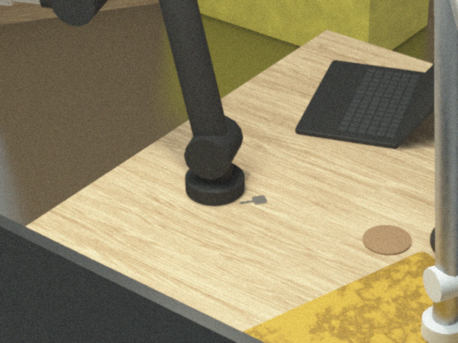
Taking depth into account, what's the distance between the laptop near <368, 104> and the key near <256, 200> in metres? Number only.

0.40

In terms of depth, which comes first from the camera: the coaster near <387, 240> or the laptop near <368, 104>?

coaster

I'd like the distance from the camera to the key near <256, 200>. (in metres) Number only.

2.37

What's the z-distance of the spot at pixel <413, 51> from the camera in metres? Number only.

4.17

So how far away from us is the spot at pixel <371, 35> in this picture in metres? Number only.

4.02

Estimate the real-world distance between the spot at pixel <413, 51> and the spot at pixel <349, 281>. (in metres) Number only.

2.12

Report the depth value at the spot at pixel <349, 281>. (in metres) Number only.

2.17

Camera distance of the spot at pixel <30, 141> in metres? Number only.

3.74

